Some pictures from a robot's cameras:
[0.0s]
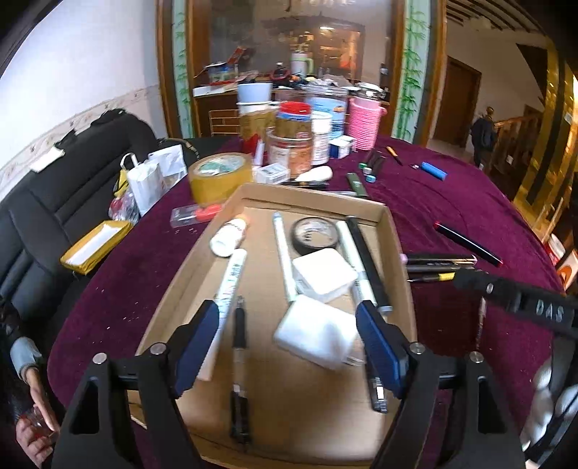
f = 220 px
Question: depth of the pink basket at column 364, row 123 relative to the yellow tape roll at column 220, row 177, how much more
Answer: 17.4 cm

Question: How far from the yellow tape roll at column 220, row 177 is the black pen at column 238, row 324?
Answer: 21.2 cm

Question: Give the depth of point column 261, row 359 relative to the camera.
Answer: 16.7 cm

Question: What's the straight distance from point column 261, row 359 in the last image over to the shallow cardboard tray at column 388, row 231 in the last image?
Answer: 20.2 cm

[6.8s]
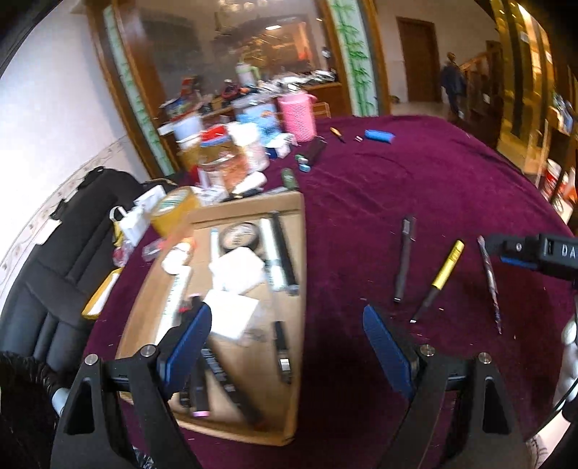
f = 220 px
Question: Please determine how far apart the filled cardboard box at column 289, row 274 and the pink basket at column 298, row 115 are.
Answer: 45.3 cm

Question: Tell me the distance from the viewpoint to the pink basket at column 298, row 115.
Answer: 50.9 cm

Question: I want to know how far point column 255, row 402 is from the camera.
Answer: 15.8 cm

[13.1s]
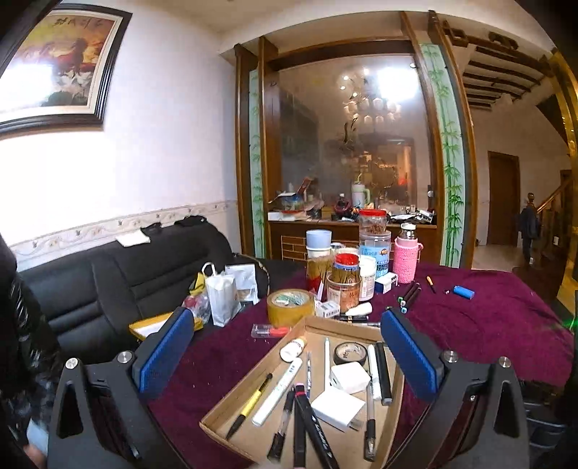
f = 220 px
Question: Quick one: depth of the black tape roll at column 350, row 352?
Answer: 35.0 cm

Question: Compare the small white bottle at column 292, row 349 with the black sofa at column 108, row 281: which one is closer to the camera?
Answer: the small white bottle

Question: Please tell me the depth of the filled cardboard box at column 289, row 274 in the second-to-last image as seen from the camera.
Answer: 24.4 cm

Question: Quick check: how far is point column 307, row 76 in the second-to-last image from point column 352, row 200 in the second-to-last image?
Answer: 114.6 cm

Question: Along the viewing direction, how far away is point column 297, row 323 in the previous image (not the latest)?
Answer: 21.0 cm

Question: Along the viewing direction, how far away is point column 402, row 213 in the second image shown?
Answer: 28.7 cm

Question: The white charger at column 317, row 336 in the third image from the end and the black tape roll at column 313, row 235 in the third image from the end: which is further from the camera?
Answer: the black tape roll

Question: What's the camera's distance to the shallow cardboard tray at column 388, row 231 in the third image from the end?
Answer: 25.2 cm

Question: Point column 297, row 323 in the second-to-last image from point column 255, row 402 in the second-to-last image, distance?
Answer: 9.0 cm

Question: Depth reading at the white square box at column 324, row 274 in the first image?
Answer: 20.1 cm

